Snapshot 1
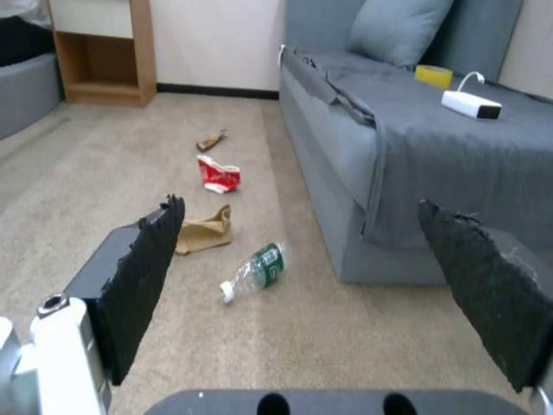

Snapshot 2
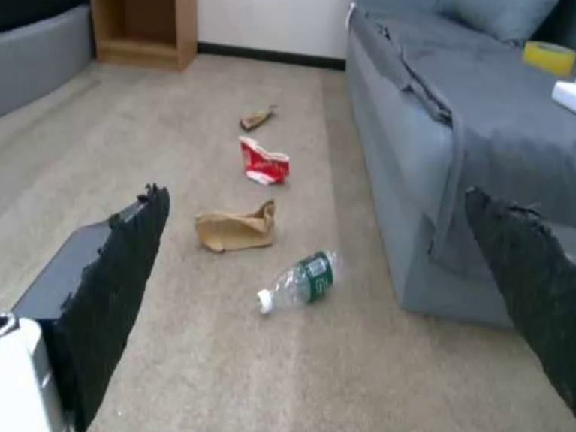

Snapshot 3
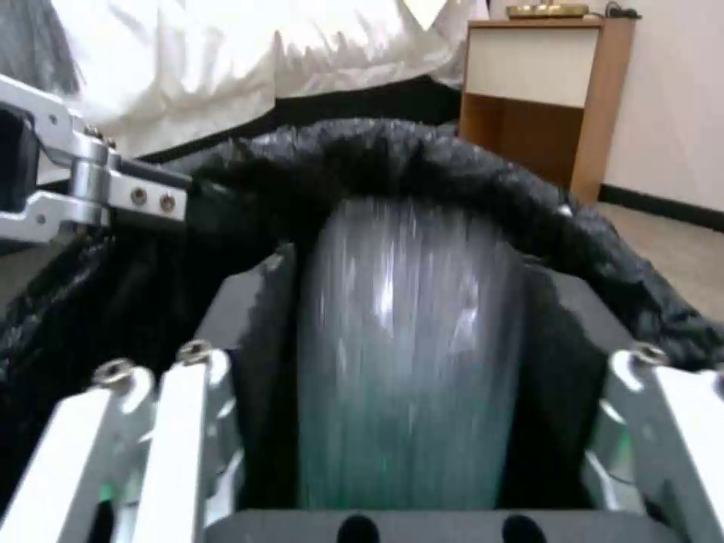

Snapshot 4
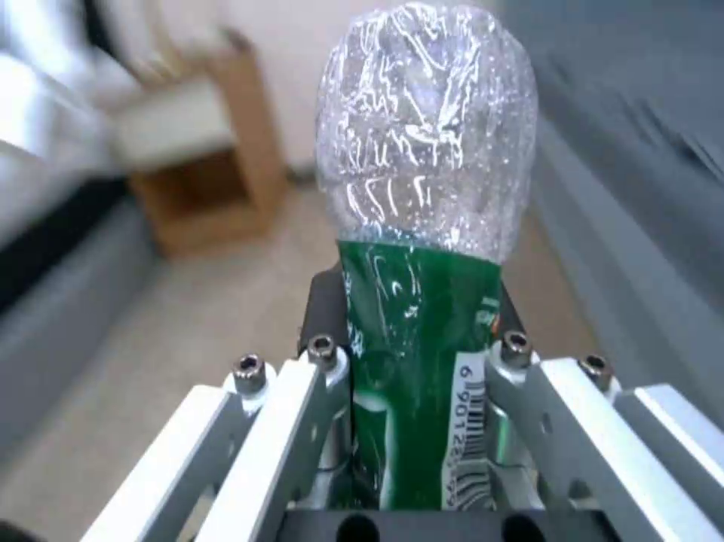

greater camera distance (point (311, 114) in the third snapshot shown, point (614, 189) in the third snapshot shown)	point (614, 189) in the third snapshot shown
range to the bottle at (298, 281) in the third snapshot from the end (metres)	0.718
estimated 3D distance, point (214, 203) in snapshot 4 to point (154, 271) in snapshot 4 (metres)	0.283
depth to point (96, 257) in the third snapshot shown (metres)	0.148
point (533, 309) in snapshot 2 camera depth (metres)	0.097
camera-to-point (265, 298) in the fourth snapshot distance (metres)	1.013
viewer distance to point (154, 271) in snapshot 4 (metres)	1.252
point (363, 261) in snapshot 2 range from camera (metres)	0.849
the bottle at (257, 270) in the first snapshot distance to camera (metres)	0.645
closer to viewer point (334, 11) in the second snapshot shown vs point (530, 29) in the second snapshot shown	point (530, 29) in the second snapshot shown
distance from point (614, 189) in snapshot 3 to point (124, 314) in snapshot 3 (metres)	1.486
